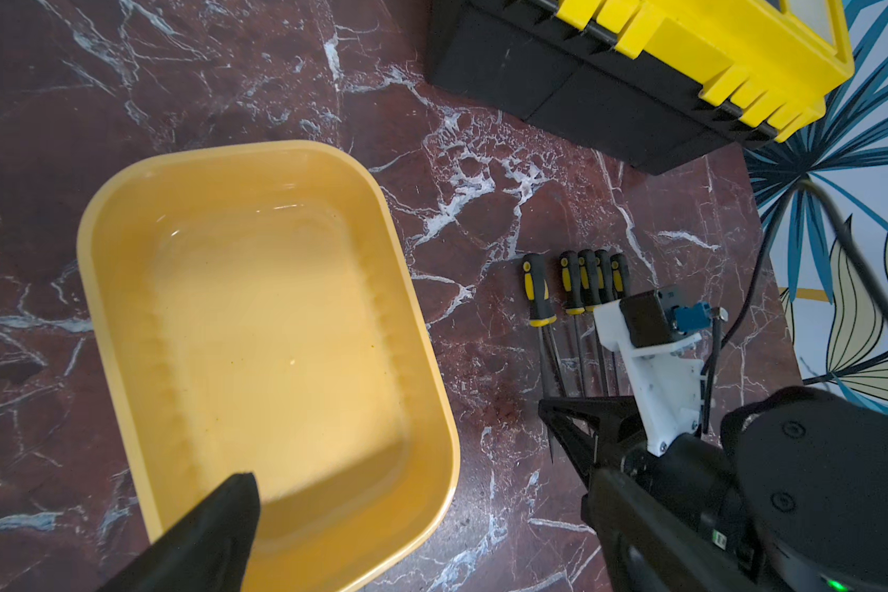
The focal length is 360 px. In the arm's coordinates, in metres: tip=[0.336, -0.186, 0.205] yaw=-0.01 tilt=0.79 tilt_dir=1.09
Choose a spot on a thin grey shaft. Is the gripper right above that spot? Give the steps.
Thin grey shaft: pixel (574, 317)
Spot straight below the gripper: (320, 414)
Gap right in the image ≈ 0.253 m
Gap up in the image ≈ 0.080 m
Image right, in the arm's axes = (cos(yaw), sin(yaw)) = (cos(-0.01), sin(-0.01)) = (1.000, -0.010)
Image up, in the arm's axes = (-sin(yaw), cos(yaw)) = (0.010, 1.000)
Move = gap right × image right + gap up × image up = 0.253 × (1.000, -0.010) + 0.080 × (0.010, 1.000) = (0.254, 0.077) m
New position = tip + move = (0.336, -0.186) + (0.254, 0.077) = (0.590, -0.109) m
Length of the move = √(0.254² + 0.077²) = 0.265 m
Lined up (within 0.02 m)? 0.265 ≥ 0.02, so no
